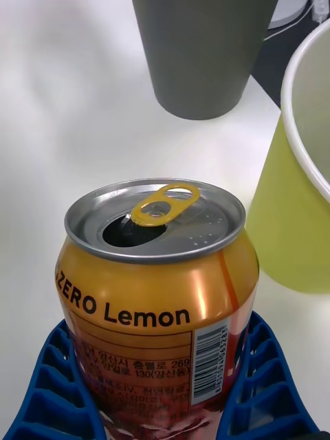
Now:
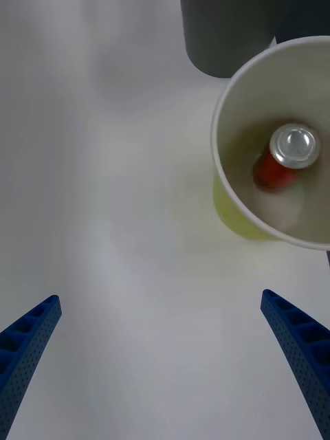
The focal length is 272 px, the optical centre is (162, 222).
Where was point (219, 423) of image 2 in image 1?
out of view
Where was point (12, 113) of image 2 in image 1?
out of view
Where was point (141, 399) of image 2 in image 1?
out of view
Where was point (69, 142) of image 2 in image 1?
[44, 236]
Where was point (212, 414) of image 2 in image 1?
out of view
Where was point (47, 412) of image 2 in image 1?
out of view
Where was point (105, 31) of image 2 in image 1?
[62, 106]
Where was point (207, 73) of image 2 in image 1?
[190, 120]
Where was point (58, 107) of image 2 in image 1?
[22, 198]
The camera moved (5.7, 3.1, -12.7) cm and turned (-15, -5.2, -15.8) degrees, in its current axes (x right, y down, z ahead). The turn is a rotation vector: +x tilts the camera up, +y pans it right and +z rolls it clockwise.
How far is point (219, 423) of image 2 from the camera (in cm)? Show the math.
Same point in image 1: out of view, so can't triangulate
Depth ≈ 42.6 cm
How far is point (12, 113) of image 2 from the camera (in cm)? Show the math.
Same point in image 1: out of view, so can't triangulate
Depth ≈ 52.0 cm
